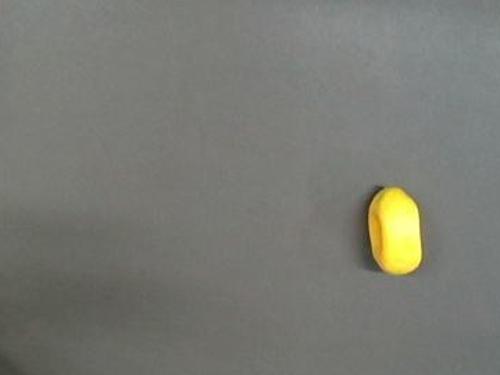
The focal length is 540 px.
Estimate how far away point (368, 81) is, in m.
0.510
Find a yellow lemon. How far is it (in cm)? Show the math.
Location: (395, 229)
Opposite edges: (391, 186), (397, 275)
Size in pixels = sqrt((397 - 391)**2 + (275 - 186)**2) = 89 px
Physical size ~ 8.5 cm
Depth = focal length * physical size / size in pixels = 540 * 8.5 / 89 = 51.6 cm
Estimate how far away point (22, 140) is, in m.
0.539
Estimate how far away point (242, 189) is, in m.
0.542
